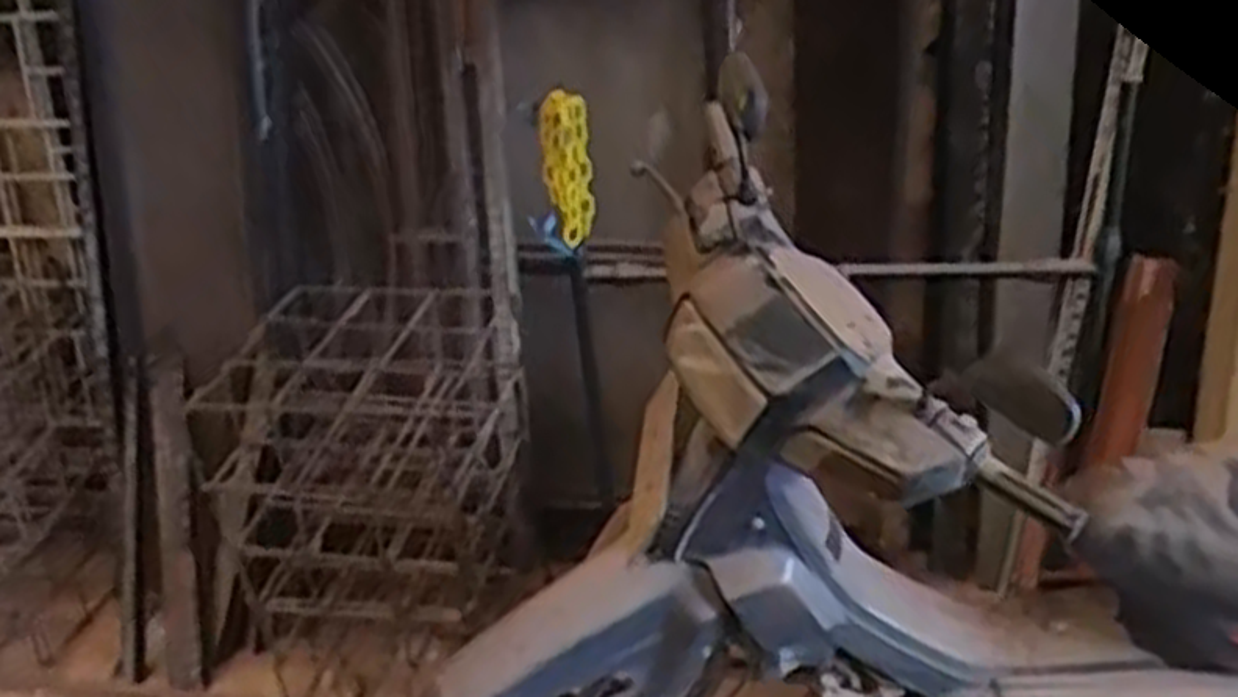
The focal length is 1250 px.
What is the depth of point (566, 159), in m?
1.847
